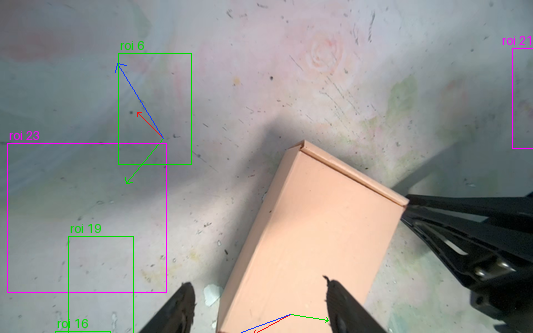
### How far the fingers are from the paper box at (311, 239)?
Close to 2 inches.

